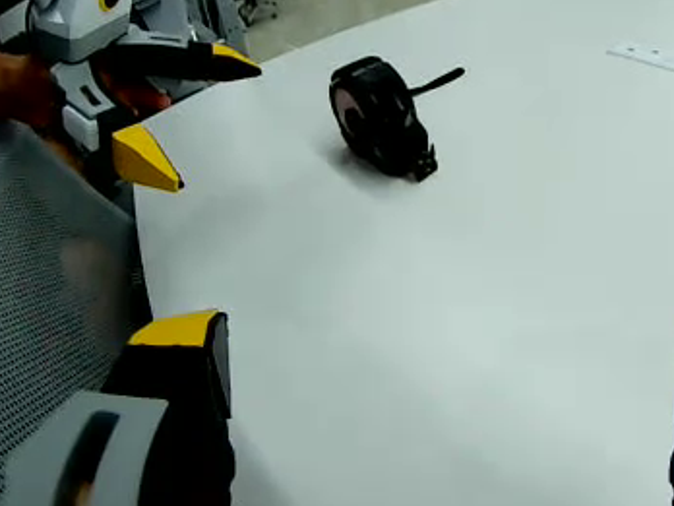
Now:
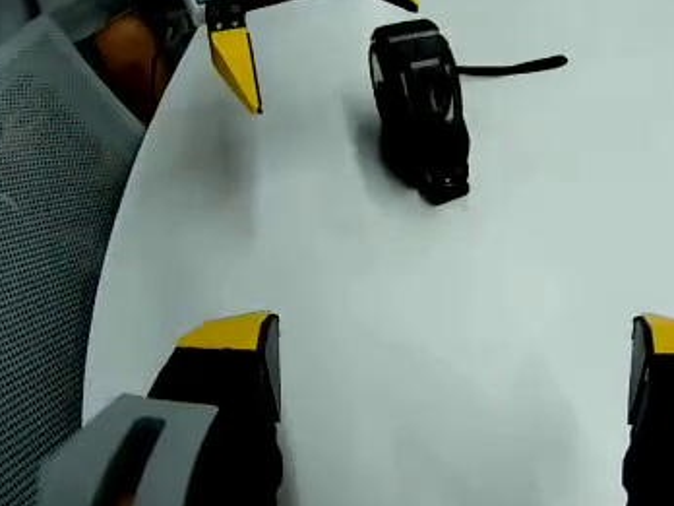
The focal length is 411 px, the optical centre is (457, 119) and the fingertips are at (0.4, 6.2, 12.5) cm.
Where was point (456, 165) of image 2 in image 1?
[424, 150]
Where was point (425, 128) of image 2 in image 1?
[397, 128]
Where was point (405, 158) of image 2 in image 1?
[390, 153]
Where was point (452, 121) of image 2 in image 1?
[410, 123]
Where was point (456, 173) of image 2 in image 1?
[426, 155]
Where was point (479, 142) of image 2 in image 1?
[428, 138]
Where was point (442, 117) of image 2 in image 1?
[404, 120]
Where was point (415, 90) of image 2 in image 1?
[384, 102]
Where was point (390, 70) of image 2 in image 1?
[361, 95]
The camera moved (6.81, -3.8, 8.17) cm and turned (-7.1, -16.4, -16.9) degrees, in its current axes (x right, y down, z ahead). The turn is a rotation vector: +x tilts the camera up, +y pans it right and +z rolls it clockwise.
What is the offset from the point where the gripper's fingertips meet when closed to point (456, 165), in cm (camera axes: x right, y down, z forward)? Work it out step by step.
Match in image 1: (424, 150)
Lens distortion: small
Without the rotation = (424, 150) rotated by (7.1, 16.4, 16.9) degrees = (541, 106)
Shift in x = 541 - 456 = 85 px
Pixels from centre = 541 - 457 = 84 px
Depth = (focal length · move right - pixels from centre · move ahead) / shift = (411 · 6.81 - 84 · 8.17) / 85 = (2798.91 - 686.28) / 85 = 2112.63 / 85 = 24.9 cm
Right of the camera = (x - centre x) · depth / focal length = (456 - 457) · 24.9 / 411 = -0.1 cm
Down from the camera = (y - centre y) · depth / focal length = (165 - 119) · 24.9 / 411 = 2.8 cm
From the fingertips = (right, down, depth) - fingertips = (-0.1, 2.8, 24.9) - (0.4, 6.2, 12.5) = (-0.5, -3.4, 12.4) cm
Is that point where the fingertips would close? no
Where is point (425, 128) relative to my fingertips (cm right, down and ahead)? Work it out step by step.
Match in image 1: (397, 128)
Lens distortion: small
Without the rotation = (397, 128) rotated by (7.1, 16.4, 16.9) degrees = (521, 77)
Shift in x = 521 - 425 = 96 px
Pixels from centre = 521 - 457 = 64 px
Depth = (focal length · move right - pixels from centre · move ahead) / shift = (411 · 6.81 - 64 · 8.17) / 96 = (2798.91 - 522.88) / 96 = 2276.03 / 96 = 23.7 cm
Right of the camera = (x - centre x) · depth / focal length = (425 - 457) · 23.7 / 411 = -1.8 cm
Down from the camera = (y - centre y) · depth / focal length = (128 - 119) · 23.7 / 411 = 0.5 cm
From the fingertips = (right, down, depth) - fingertips = (-1.8, 0.5, 23.7) - (0.4, 6.2, 12.5) = (-2.2, -5.7, 11.2) cm
Is that point where the fingertips would close? no
